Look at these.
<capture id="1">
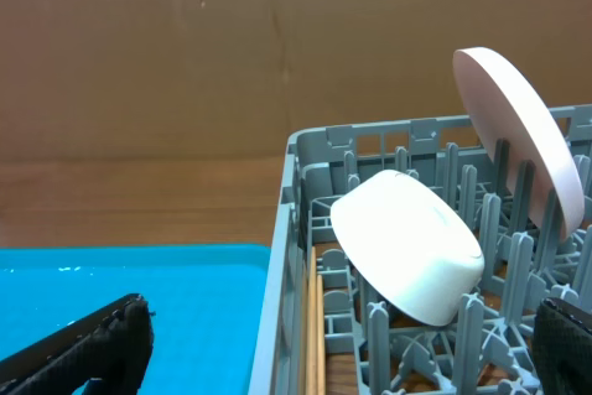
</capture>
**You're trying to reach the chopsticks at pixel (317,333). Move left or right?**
left

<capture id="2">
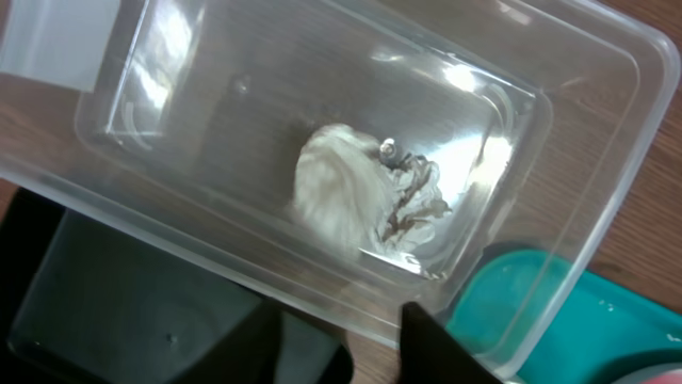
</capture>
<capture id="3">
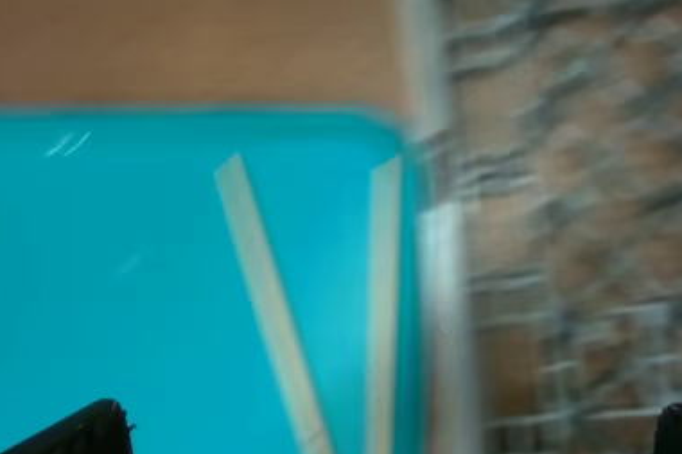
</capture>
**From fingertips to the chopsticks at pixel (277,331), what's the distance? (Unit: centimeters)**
25.2

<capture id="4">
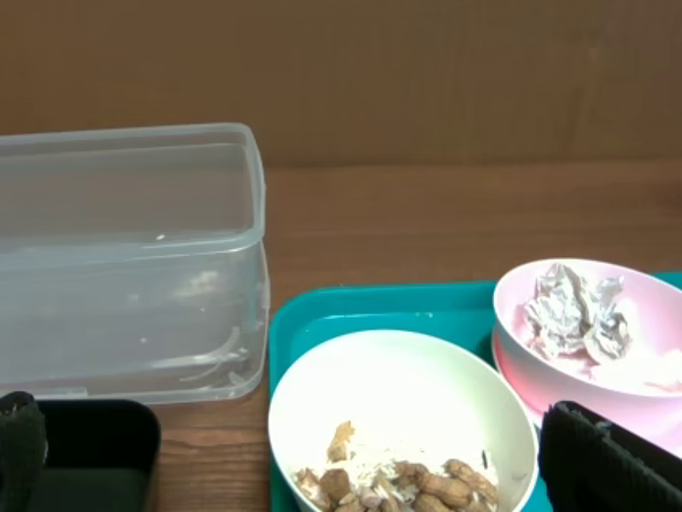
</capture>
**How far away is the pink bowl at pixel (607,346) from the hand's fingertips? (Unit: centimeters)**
28.0

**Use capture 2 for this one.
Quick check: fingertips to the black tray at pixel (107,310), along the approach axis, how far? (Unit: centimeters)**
14.5

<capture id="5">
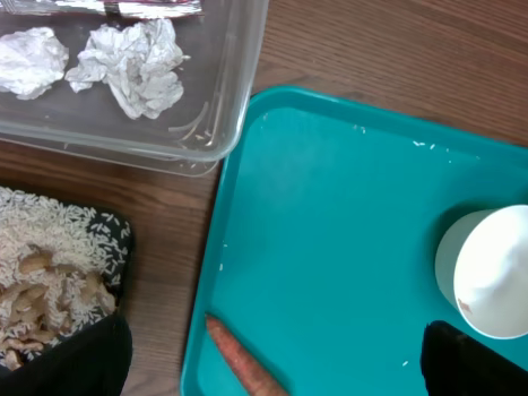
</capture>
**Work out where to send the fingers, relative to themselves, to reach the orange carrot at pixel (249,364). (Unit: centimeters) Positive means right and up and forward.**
-2.4, -18.5, +14.7

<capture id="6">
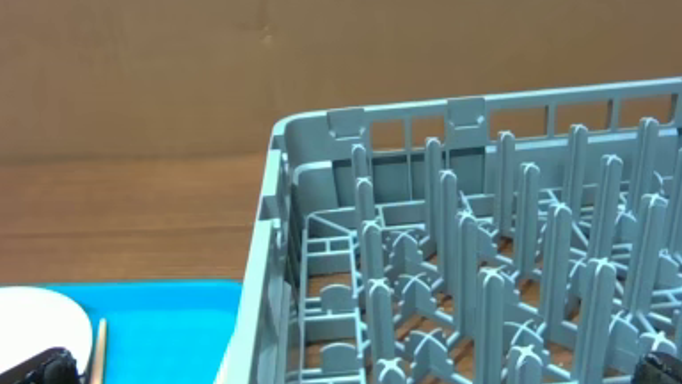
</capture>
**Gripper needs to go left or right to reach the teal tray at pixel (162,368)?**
left

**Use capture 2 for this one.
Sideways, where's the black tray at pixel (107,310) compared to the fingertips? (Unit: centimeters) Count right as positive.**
-19.7

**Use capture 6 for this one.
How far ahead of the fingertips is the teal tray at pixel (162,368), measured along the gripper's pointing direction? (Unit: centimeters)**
19.7

